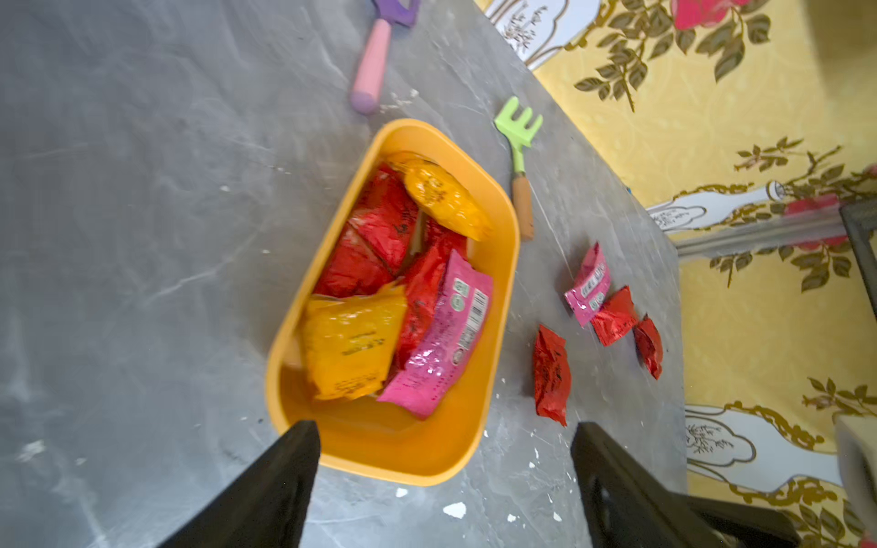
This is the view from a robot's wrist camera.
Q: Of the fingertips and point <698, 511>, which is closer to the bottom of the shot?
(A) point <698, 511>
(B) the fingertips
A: (A)
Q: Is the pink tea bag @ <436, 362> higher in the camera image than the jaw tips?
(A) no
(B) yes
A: (B)
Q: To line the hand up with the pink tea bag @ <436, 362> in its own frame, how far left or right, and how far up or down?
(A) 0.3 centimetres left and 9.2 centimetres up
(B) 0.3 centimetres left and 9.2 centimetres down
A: (B)
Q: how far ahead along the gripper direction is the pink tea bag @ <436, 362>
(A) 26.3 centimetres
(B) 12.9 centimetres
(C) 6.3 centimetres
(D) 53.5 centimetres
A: (B)
